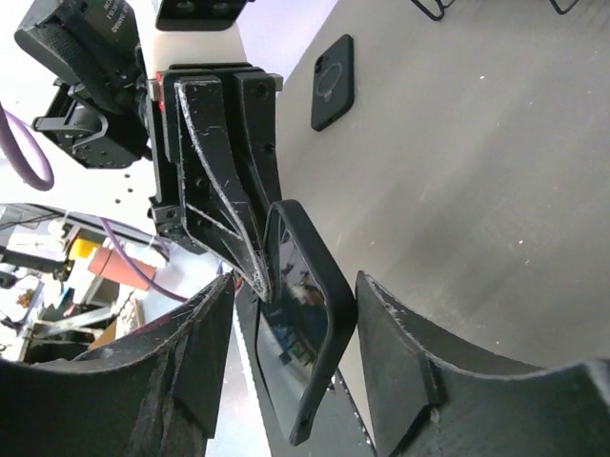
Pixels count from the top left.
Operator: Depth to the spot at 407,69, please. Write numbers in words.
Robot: forty-three centimetres
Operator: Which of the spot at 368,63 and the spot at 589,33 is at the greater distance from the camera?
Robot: the spot at 368,63
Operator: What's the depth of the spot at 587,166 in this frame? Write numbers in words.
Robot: twenty-five centimetres
